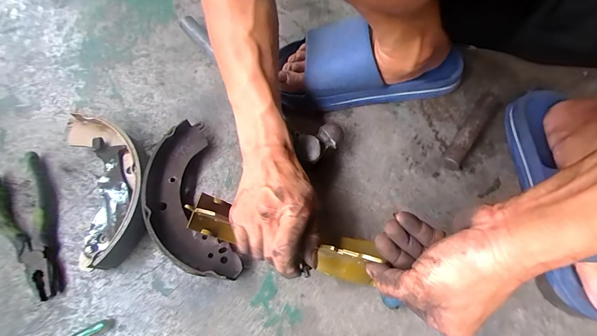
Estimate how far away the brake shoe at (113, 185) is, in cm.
40.5
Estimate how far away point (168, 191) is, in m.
0.374
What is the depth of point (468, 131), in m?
0.429
